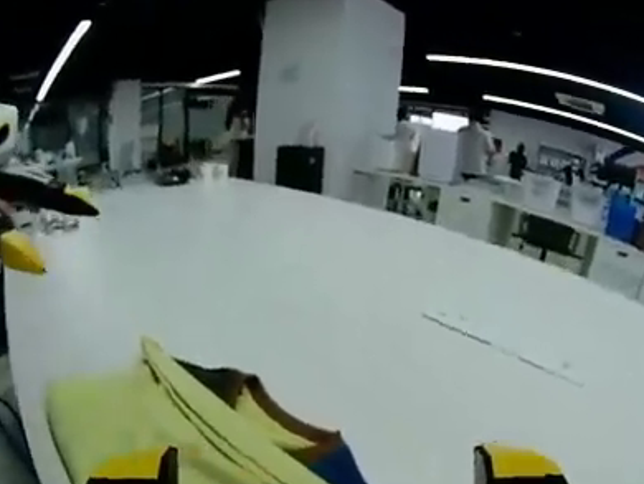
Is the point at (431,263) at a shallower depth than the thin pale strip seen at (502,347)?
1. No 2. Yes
1. No
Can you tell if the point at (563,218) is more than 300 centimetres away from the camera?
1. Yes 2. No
2. No
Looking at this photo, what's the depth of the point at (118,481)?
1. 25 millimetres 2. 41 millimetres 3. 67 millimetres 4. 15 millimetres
3. 67 millimetres
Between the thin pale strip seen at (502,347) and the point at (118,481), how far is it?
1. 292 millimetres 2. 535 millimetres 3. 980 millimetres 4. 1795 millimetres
2. 535 millimetres
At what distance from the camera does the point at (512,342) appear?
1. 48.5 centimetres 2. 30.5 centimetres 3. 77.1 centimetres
1. 48.5 centimetres
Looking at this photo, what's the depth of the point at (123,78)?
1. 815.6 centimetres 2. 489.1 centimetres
2. 489.1 centimetres
